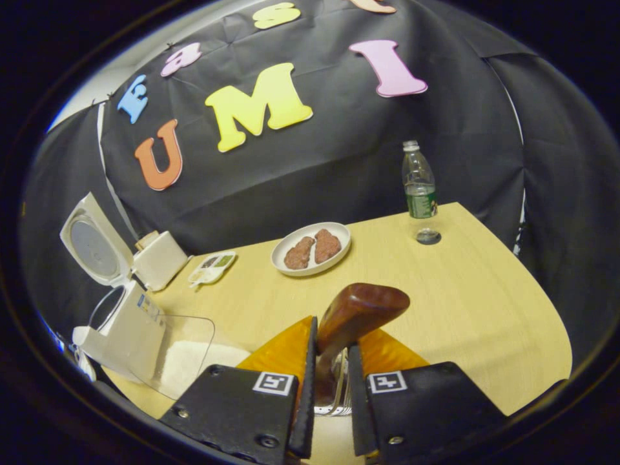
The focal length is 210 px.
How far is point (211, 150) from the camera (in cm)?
59.6
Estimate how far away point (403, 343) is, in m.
0.217
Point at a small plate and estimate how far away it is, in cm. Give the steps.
Location: (336, 228)
Edges: (273, 265), (350, 234)
Apparent span = √((350 − 273)² + (265 − 234)²) = 83 px
Actual span ≈ 19.6 cm
Depth = focal length × actual span / apparent span = 210 × 19.6 / 83 = 49.6 cm
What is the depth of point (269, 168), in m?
0.609
